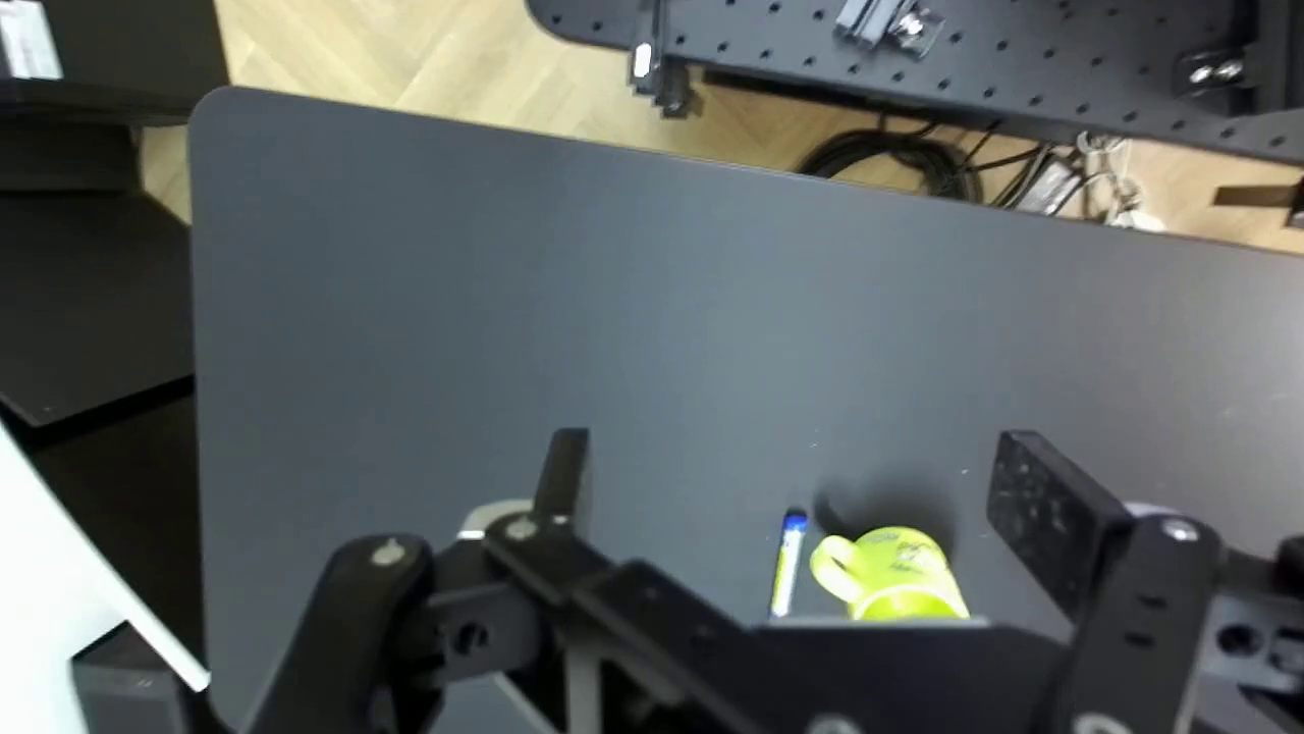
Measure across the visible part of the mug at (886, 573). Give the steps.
Real size: about 10.4 cm
Edge pixels: (814, 575), (951, 572)
Apparent size = sqrt((951 - 814)^2 + (575 - 572)^2) = 137 px
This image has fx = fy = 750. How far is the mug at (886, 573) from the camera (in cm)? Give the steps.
Depth = focal length * real size / apparent size = 750 * 10.4 / 137 = 56.9 cm
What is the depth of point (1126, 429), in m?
0.577
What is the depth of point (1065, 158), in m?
1.213
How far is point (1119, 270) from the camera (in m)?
0.547
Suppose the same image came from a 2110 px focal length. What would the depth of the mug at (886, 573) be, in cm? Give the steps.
Depth = focal length * real size / apparent size = 2110 * 10.4 / 137 = 160.2 cm
